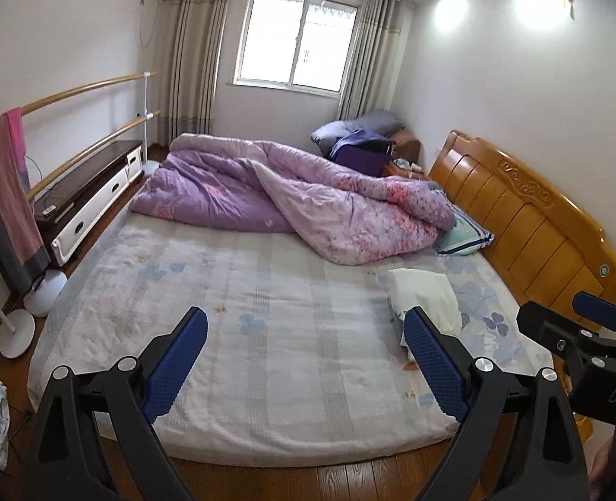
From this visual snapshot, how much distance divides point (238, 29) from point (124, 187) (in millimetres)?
2404

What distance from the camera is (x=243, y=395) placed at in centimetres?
61.1

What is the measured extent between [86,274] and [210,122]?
2.948 metres

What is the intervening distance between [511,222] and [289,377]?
4.718 ft

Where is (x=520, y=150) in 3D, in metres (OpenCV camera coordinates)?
(1.400, -0.627, 1.216)

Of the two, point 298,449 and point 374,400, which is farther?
point 374,400

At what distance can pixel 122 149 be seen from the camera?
6.402 ft

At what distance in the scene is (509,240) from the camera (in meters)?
1.206

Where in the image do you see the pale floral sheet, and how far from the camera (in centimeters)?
(262, 326), 80.4 centimeters

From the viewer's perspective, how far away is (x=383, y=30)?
240.0 centimetres

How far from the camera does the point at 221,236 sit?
43.30 inches

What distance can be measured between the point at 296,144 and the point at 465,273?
9.281ft

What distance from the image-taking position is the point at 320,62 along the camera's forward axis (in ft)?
9.378

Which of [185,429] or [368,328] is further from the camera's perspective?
[368,328]

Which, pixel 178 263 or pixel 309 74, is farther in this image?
pixel 309 74

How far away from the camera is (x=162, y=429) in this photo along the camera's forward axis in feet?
1.547

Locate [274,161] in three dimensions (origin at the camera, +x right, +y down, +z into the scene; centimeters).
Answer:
(-21.6, -57.0, 162.4)

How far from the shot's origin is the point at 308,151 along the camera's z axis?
11.215 feet
